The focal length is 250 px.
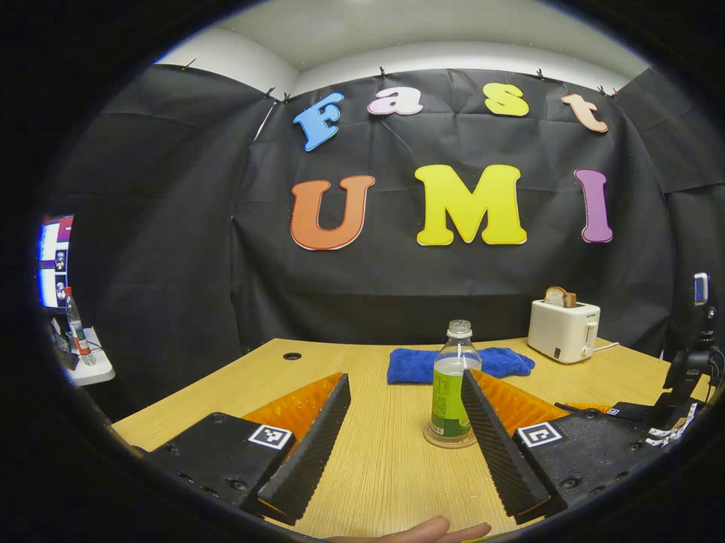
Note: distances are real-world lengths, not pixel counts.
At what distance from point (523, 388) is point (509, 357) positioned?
0.392ft

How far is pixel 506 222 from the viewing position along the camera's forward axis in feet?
1.874

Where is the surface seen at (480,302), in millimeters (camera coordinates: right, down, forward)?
(325, 100, 599)

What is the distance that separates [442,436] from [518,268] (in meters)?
0.543

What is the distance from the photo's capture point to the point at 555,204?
53.1 centimetres

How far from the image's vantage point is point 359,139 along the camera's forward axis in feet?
2.331

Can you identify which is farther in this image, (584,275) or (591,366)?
(584,275)

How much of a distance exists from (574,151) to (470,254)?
62.1 centimetres

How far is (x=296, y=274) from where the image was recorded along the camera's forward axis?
732 mm

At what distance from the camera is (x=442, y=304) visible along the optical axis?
62.4cm

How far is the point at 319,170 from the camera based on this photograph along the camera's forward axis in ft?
2.436

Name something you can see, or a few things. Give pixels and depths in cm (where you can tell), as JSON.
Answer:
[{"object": "wooden table", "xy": [381, 482]}, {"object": "clear water bottle", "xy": [452, 385]}, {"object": "stand", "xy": [709, 327]}, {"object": "round coaster", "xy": [442, 442], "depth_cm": 23.2}, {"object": "side shelf", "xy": [83, 363]}]

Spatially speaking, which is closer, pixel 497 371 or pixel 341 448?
pixel 341 448

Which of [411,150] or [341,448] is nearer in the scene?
[341,448]

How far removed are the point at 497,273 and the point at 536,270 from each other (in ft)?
0.424

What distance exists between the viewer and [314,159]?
75.1cm

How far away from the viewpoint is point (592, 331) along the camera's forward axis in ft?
1.118

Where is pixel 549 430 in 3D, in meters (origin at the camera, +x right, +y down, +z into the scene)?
(0.067, 0.070, 0.049)
